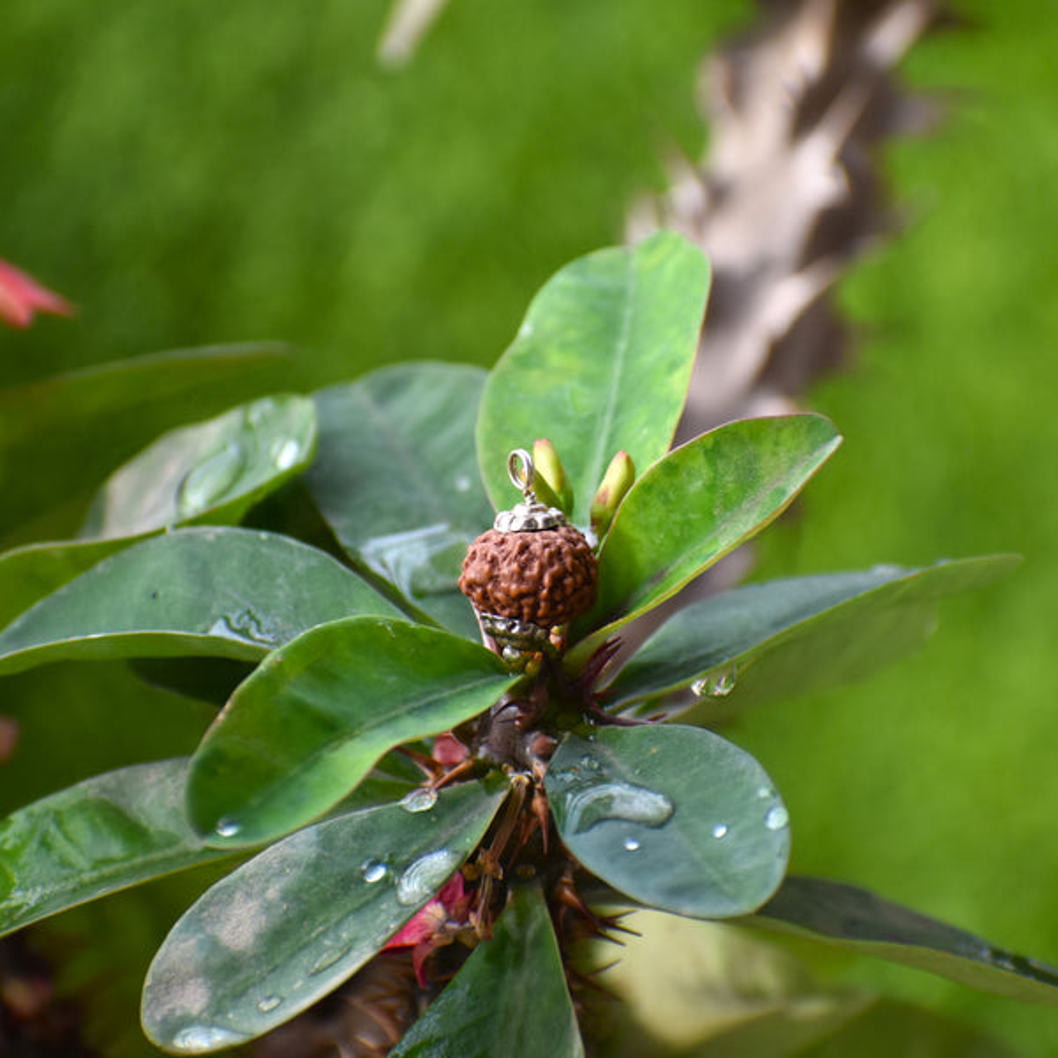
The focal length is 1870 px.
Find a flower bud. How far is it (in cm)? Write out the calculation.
Pixel: (610, 492)
Opposite edges: (595, 533), (626, 452)
Size in the image = √((626 - 595)² + (533 - 452)²) = 87 px
Actual size ≈ 1.3 cm
Depth = focal length · actual size / size in the image = 1870 · 1.3 / 87 = 27.9 cm
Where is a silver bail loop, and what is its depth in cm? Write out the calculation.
Pixel: (529, 503)
Opposite edges: (517, 448), (531, 531)
Size in the image = √((531 - 517)² + (531 - 448)²) = 84 px
Actual size ≈ 1.2 cm
Depth = focal length · actual size / size in the image = 1870 · 1.2 / 84 = 26.7 cm
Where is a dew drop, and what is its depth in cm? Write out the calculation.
Pixel: (616, 806)
Opposite edges: (566, 806), (670, 804)
Size in the image = √((670 - 566)² + (806 - 804)²) = 104 px
Actual size ≈ 1.4 cm
Depth = focal length · actual size / size in the image = 1870 · 1.4 / 104 = 25.2 cm
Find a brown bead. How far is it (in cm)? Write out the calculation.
Pixel: (531, 575)
Opposite edges: (462, 573), (596, 577)
Size in the image = √((596 - 462)² + (577 - 573)²) = 134 px
Actual size ≈ 1.9 cm
Depth = focal length · actual size / size in the image = 1870 · 1.9 / 134 = 26.5 cm
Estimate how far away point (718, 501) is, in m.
0.270
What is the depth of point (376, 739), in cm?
24.9
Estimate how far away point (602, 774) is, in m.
0.260
